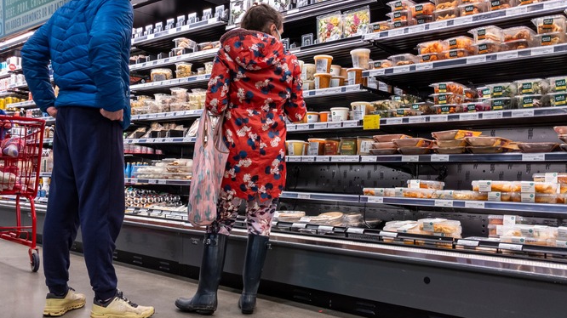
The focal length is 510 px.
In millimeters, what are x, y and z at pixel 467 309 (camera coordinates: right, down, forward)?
(872, 711, 2402)

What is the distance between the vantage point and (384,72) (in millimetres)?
3535

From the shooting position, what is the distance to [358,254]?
280 centimetres

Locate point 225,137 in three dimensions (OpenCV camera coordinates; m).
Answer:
(-0.32, -0.12, 2.83)

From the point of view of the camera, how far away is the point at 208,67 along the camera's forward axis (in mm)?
5024

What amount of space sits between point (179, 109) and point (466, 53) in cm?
307

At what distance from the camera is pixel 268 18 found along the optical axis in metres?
2.85

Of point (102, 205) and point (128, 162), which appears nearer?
point (102, 205)

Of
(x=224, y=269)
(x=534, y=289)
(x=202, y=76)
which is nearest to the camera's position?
(x=534, y=289)

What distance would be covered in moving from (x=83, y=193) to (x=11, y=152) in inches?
76.3

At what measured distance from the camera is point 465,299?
2421 mm

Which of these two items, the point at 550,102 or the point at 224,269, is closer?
the point at 550,102

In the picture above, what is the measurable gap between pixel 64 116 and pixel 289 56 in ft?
4.11

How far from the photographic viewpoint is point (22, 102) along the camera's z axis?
25.1ft

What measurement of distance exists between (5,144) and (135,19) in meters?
2.64

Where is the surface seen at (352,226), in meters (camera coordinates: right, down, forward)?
(0.48, 0.47, 3.54)

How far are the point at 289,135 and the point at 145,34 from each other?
2135mm

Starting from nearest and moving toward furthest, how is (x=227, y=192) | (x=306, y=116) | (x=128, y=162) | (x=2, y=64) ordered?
(x=227, y=192), (x=306, y=116), (x=128, y=162), (x=2, y=64)

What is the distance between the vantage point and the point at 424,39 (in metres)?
3.75

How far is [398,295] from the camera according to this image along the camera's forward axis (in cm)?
265

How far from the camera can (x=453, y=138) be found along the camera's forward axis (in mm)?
3189

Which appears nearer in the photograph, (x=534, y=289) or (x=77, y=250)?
(x=534, y=289)

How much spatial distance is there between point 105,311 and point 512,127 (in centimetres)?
284
